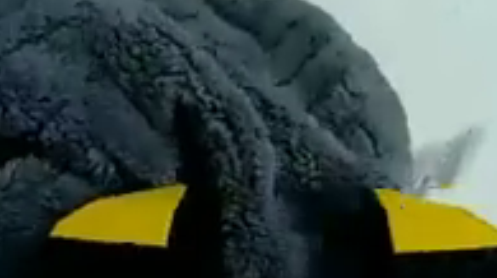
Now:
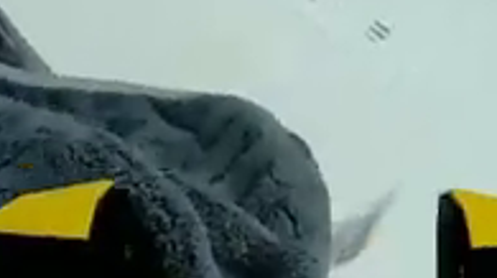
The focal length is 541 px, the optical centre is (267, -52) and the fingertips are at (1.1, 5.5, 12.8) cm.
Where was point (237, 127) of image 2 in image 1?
[302, 30]
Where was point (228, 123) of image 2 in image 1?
[291, 26]
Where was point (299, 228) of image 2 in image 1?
[378, 146]
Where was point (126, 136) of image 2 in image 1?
[180, 24]
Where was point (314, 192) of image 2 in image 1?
[390, 108]
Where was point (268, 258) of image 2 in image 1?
[344, 181]
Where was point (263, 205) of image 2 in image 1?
[335, 119]
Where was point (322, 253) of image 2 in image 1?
[404, 179]
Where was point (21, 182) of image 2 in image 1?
[50, 66]
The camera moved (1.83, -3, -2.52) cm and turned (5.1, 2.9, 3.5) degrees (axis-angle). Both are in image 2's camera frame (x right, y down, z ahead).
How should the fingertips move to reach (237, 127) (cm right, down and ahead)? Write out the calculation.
In image 1: (302, 30)
Lens distortion: too large to triangulate
Depth by eye: about 22.2 cm
Right of the camera: about -1.3 cm
Down from the camera: about 7.7 cm
From the fingertips = (right, down, depth) - fingertips = (-1.3, 7.7, 22.2) - (1.1, 5.5, 12.8) = (-2.4, 2.2, 9.4) cm
Would the fingertips close on that exact spot? no
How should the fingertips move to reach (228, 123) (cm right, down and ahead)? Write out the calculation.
In image 1: (291, 26)
Lens distortion: too large to triangulate
Depth by eye: about 22.3 cm
Right of the camera: about -1.7 cm
Down from the camera: about 7.5 cm
From the fingertips = (right, down, depth) - fingertips = (-1.7, 7.5, 22.3) - (1.1, 5.5, 12.8) = (-2.8, 2.0, 9.5) cm
Would the fingertips close on that exact spot? no
